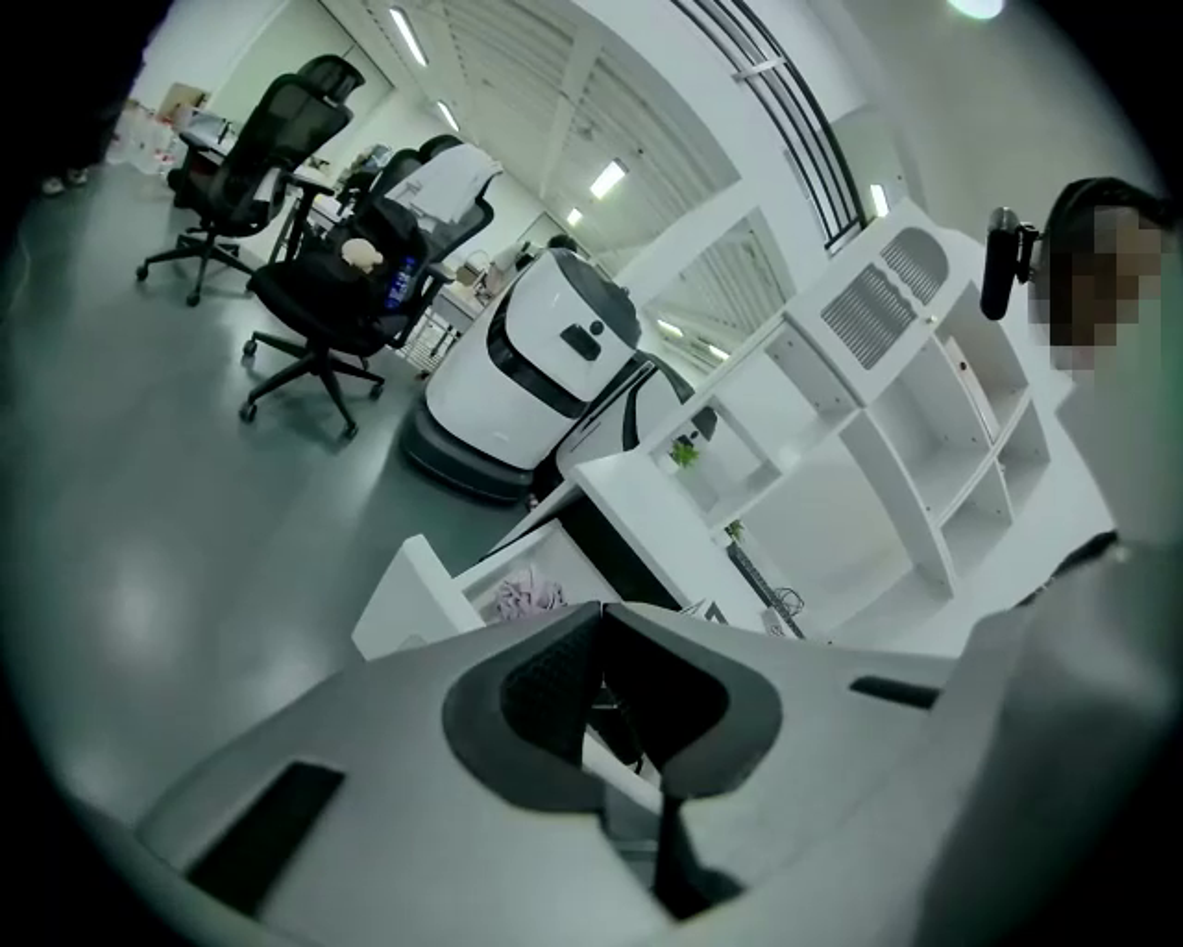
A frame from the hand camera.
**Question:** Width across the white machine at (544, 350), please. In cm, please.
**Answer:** 55.6

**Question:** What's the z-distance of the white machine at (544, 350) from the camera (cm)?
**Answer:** 93.8

